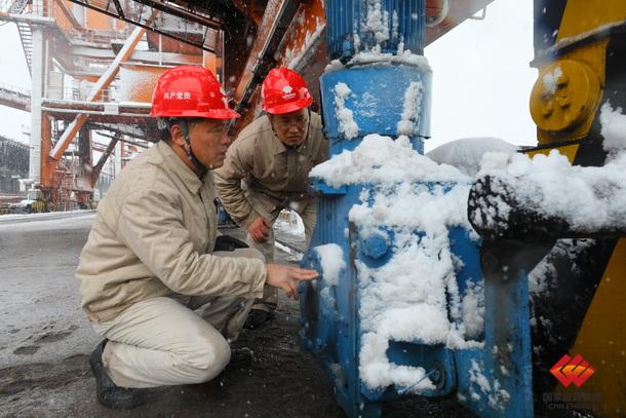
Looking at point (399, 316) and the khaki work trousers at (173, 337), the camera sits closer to point (399, 316).
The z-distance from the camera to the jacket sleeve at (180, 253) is 1.45 metres.
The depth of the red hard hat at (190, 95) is 1.63 metres.
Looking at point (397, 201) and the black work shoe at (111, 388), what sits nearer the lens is point (397, 201).
